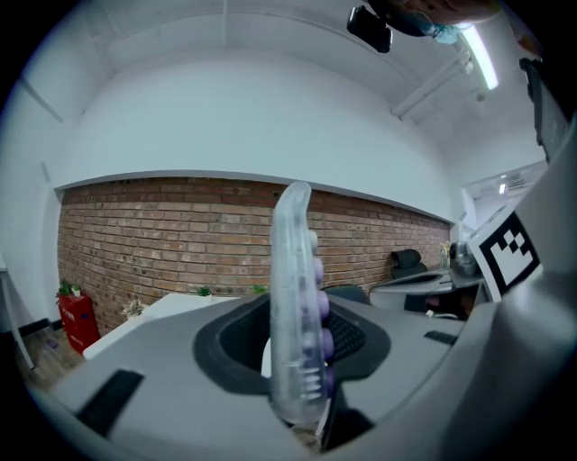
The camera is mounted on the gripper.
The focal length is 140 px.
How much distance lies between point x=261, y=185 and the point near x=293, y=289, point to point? 79.3 centimeters
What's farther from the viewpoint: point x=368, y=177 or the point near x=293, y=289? Point x=368, y=177
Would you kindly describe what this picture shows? A fisheye view from a gripper shows a translucent, flexible-looking finger with purple bumps in front of a grey surface, with a brick wall, white upper walls, a red cabinet-like object and office furniture in the background.
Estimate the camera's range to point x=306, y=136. 75.1 centimeters
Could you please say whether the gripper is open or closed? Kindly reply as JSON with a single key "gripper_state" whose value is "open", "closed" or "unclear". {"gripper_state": "closed"}
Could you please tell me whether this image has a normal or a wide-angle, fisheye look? It has a wide-angle fisheye look, with curved lines and dark corners.
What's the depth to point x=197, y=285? 64.2 centimeters
